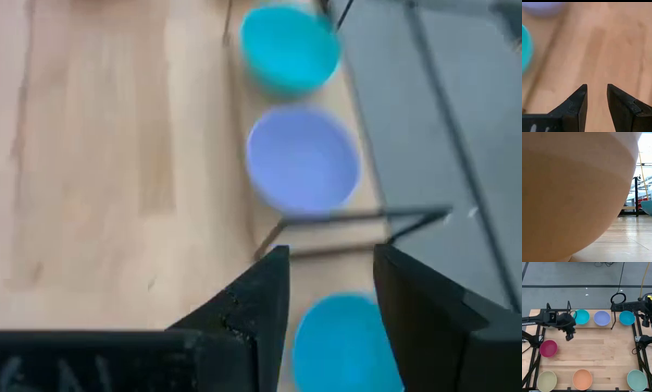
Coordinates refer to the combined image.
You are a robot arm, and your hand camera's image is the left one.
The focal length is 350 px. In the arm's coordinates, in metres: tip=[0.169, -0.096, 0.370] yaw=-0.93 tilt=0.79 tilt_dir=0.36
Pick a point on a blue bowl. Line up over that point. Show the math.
Blue bowl: at (344, 337)
Where the gripper would land: (222, 322)
Error right in the picture ≈ 0.153 m
Error up in the picture ≈ -0.018 m
Picture right, in the arm's axes = (cos(yaw), sin(yaw)) = (cos(-0.93), sin(-0.93)) = (0.598, -0.802)
Picture up, in the arm's axes = (-sin(yaw), cos(yaw)) = (0.802, 0.598)
Move = error right · picture right + error up · picture up = 0.153 · (0.598, -0.802) + (-0.018) · (0.802, 0.598) = (0.077, -0.133) m
Target = tip + move = (0.169, -0.096) + (0.077, -0.133) = (0.246, -0.229) m
Distance to move = √(0.077² + (-0.133)²) = 0.154 m
Already lined up (within 0.02 m)? 0.154 ≥ 0.02, so no
